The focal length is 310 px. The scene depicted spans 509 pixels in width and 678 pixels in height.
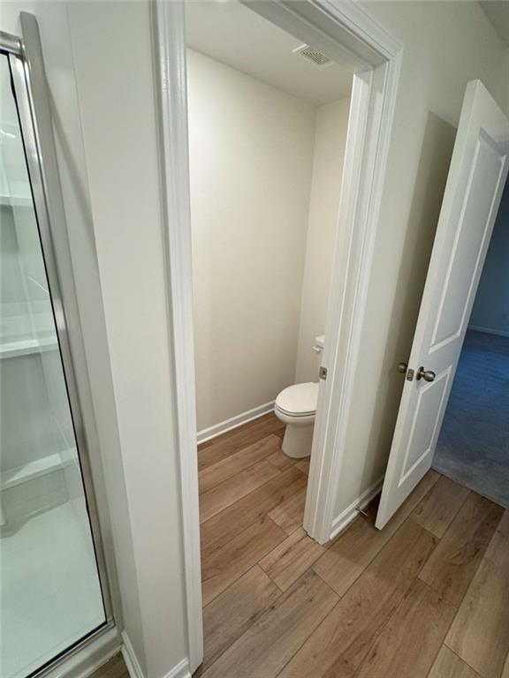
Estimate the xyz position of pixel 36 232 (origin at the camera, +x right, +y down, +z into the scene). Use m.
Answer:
(-0.65, -0.32, 0.93)

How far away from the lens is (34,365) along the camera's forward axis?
4.28 feet

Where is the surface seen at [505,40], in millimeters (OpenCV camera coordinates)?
(1158, -1383, 1430)

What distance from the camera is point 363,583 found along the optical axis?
1380 mm

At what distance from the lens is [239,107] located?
1.85 m

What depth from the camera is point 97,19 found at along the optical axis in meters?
0.49

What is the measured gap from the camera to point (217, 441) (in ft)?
7.51

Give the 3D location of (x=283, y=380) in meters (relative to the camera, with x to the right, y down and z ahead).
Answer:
(0.25, 0.36, 2.74)

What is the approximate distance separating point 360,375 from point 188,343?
911mm

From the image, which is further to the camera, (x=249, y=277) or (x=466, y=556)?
(x=249, y=277)

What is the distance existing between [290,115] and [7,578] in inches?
114

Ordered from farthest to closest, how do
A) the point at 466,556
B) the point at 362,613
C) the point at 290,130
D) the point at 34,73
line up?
the point at 290,130, the point at 466,556, the point at 362,613, the point at 34,73

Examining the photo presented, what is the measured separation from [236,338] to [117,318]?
5.42 feet

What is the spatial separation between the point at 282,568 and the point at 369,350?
1088 millimetres

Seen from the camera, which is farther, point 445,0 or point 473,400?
point 473,400

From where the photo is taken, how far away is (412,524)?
168cm

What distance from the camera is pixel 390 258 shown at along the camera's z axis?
128 cm

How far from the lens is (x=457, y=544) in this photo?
1.57m

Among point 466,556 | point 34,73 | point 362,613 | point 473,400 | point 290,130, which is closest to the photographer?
point 34,73

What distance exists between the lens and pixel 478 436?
96.3 inches

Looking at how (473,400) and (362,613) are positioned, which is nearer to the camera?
(362,613)

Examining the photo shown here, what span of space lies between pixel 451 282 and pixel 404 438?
0.77 m

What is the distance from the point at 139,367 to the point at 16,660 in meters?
1.23
